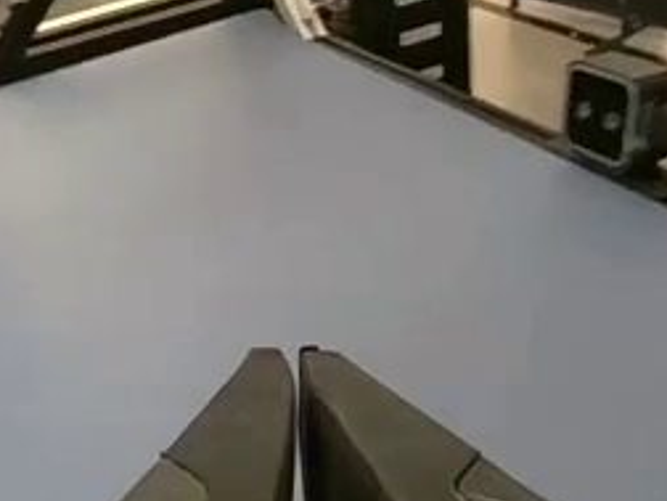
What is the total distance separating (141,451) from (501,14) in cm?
323.4

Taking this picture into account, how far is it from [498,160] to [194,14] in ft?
1.268

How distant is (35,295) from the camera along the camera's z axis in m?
0.404

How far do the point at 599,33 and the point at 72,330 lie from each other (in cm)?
290.7

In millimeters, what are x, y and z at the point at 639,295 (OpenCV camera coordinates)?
(121, 18, 363)

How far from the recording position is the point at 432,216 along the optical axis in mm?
432

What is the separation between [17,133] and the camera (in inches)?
22.86

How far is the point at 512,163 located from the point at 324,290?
0.482 ft

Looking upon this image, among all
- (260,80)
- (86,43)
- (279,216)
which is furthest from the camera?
(86,43)

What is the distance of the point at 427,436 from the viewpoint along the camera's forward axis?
8.1cm

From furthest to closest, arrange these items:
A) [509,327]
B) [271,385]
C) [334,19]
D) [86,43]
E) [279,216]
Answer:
[334,19] → [86,43] → [279,216] → [509,327] → [271,385]

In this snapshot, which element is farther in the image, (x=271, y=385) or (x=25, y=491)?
(x=25, y=491)

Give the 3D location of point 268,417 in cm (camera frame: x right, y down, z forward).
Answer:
(-0.7, 1.6, 8.4)

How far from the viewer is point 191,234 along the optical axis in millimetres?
439

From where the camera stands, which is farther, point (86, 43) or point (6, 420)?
point (86, 43)

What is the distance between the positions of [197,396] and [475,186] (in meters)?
0.197

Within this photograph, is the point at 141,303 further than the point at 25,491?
Yes

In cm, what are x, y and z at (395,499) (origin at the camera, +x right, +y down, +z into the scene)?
(0.5, 1.9, 6.8)

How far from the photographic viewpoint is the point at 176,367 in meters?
0.347

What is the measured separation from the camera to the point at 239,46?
0.687m

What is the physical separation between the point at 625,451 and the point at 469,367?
0.063 m

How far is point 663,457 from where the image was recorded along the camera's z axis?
29.1 cm

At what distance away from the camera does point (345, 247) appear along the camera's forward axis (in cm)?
41.5
